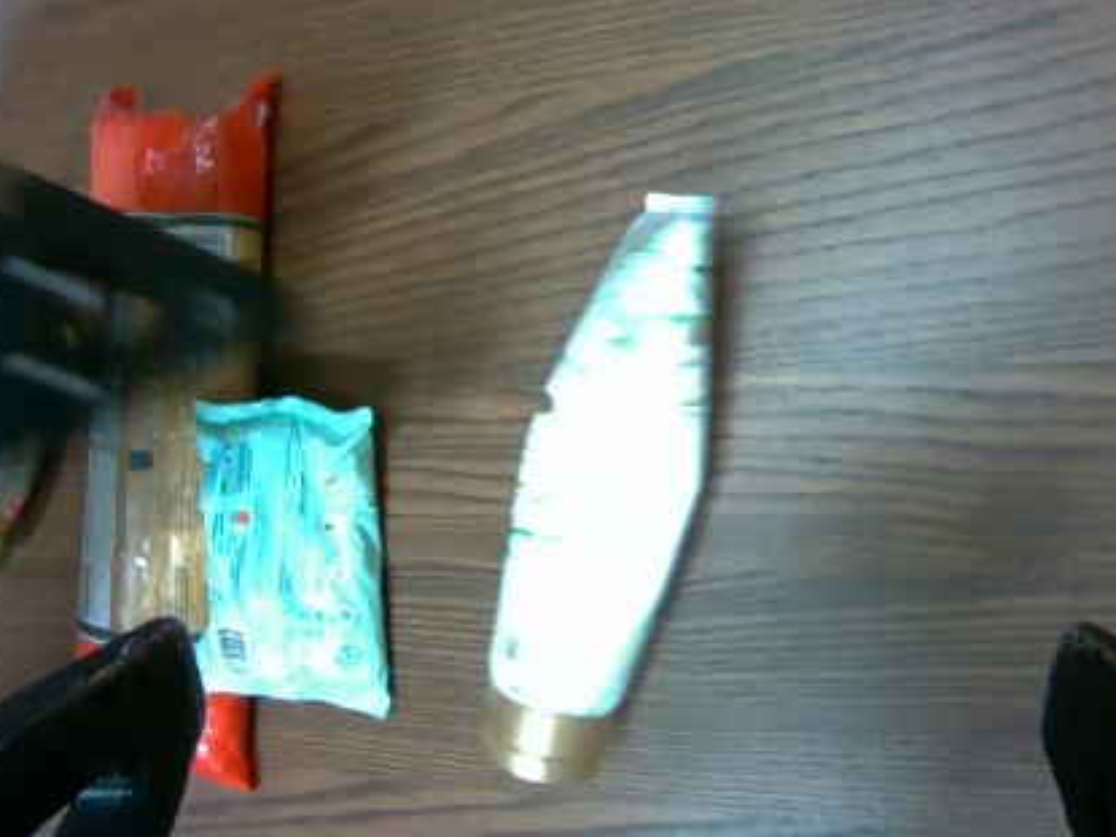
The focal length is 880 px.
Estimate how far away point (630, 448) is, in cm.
30.5
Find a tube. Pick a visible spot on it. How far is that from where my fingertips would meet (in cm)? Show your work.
Where the fingertips would meet: at (617, 669), depth ≈ 9.5 cm
Tube: at (611, 469), depth ≈ 30.6 cm
Ahead = object depth − fingertip depth = 30.6 − 9.5 = 21.1 cm
Right of the fingertips ≈ -0.2 cm
Down from the fingertips ≈ 0.8 cm
Total distance = √(ahead² + right² + down²) = √(21.1² + (-0.2)² + 0.8²) = 21.1 cm
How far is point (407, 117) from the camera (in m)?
0.378
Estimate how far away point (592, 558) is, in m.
0.310
